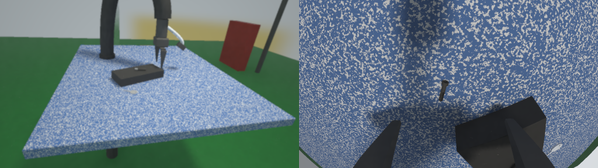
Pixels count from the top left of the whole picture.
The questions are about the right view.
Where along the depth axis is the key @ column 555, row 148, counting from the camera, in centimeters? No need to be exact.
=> around 22 cm
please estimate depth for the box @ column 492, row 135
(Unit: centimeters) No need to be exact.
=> around 13 cm
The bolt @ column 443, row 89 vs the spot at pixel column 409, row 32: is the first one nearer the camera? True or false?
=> false
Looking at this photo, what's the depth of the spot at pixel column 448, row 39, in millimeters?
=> around 107 mm
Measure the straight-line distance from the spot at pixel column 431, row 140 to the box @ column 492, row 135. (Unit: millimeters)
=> around 84 mm
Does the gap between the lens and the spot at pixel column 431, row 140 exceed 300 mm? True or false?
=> false
